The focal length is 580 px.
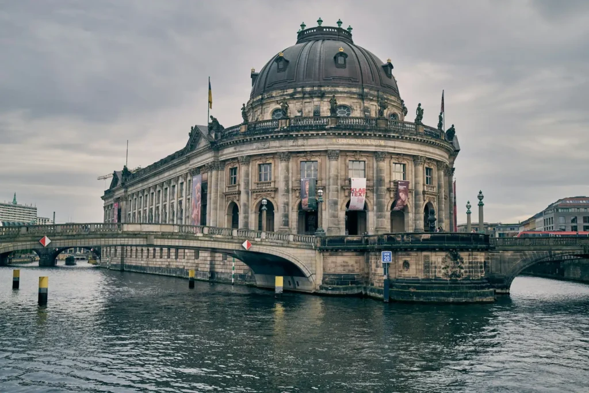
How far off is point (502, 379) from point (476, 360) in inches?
131

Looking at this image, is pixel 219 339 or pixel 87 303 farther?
pixel 87 303

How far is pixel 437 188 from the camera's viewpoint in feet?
235

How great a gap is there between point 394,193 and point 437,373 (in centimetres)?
4256

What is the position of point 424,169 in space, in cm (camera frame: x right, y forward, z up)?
(1554, 6969, 322)

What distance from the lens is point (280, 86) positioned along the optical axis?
76.8 m

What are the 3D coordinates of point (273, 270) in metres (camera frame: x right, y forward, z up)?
(-2.15, 59.84, -7.60)

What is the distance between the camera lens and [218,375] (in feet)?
78.7

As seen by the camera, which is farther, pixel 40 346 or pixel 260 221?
pixel 260 221

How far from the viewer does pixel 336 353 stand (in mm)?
28234

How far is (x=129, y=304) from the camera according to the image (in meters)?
46.9

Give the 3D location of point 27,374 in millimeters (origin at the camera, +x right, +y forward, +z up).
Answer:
(-10769, 23547, -7187)

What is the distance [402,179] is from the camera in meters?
67.6

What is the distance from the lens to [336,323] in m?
36.6

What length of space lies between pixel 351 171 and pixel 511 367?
4104cm

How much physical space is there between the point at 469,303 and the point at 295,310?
14.3 m

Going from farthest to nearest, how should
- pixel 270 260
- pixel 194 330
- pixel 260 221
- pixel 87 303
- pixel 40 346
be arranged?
pixel 260 221
pixel 270 260
pixel 87 303
pixel 194 330
pixel 40 346

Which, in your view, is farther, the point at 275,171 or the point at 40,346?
the point at 275,171

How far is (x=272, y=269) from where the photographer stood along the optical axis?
59781 millimetres

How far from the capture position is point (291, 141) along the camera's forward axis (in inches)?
2591

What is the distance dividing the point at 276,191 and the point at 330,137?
28.7 feet

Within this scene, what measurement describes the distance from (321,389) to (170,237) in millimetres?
30963

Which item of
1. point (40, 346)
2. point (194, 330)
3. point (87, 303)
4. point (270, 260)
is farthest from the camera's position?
point (270, 260)
